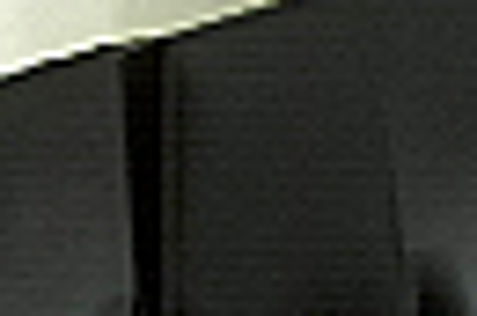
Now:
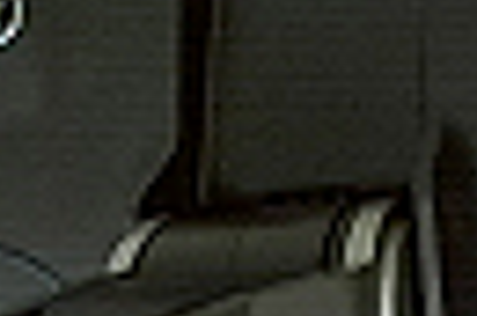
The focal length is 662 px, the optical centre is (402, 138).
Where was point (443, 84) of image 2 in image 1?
[420, 232]
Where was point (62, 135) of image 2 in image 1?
[11, 294]
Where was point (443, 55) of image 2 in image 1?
[417, 198]
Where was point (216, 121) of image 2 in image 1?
[178, 266]
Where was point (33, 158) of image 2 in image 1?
out of view
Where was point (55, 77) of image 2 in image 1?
out of view
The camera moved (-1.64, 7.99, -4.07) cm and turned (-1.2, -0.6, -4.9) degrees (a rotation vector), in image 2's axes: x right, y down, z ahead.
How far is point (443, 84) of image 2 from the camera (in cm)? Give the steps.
Match in image 1: (420, 232)
Lens distortion: small
Without the rotation = (420, 232) rotated by (1.2, 0.6, 4.9) degrees = (419, 219)
Shift in y = 219 - 84 = 135 px
Pixels from centre = 219 - 138 = 81 px
Depth = (focal length * move down - pixels from centre * move ahead) / shift = (662 * 7.99 - 81 * (-4.07)) / 135 = (5289.38 - (-329.67)) / 135 = 5619.05 / 135 = 41.6 cm
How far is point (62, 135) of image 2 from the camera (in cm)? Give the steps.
Match in image 1: (11, 294)
Lens distortion: small
Without the rotation = (11, 294) rotated by (1.2, 0.6, 4.9) degrees = (11, 245)
Shift in y = 245 - 135 = 110 px
Pixels from centre = 245 - 138 = 107 px
Depth = (focal length * move down - pixels from centre * move ahead) / shift = (662 * 7.99 - 107 * (-4.07)) / 110 = (5289.38 - (-435.49)) / 110 = 5724.87 / 110 = 52.0 cm
